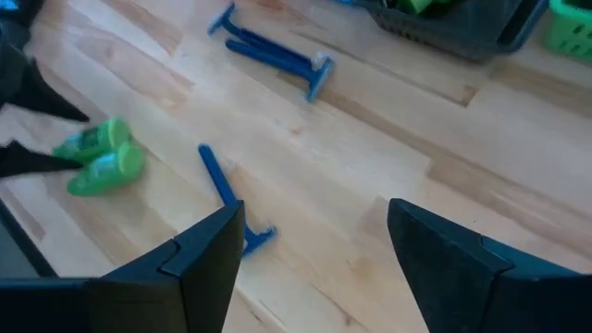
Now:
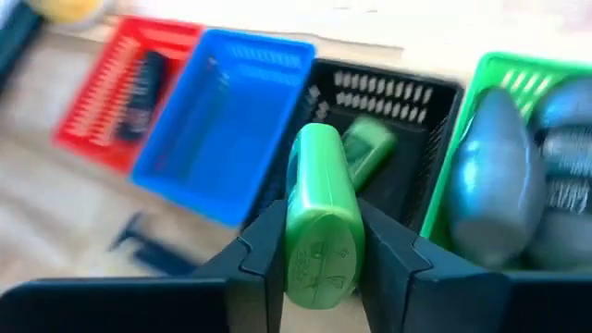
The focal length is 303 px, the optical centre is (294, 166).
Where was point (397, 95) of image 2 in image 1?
out of view
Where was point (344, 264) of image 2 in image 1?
moved
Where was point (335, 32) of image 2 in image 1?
out of view
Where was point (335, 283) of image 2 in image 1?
moved
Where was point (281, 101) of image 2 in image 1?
out of view
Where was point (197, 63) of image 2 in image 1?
out of view
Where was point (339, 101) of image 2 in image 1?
out of view
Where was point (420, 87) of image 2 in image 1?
out of view
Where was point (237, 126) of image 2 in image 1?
out of view
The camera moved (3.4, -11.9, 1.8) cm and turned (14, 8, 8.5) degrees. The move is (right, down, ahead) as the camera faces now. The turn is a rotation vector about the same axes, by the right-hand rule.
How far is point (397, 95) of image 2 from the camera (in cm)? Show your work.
Same point in image 1: out of view, so can't triangulate
Depth by eye: about 23.9 cm
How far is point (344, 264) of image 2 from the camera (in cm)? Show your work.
Same point in image 1: it moved, so can't triangulate
Depth by eye: about 8.4 cm
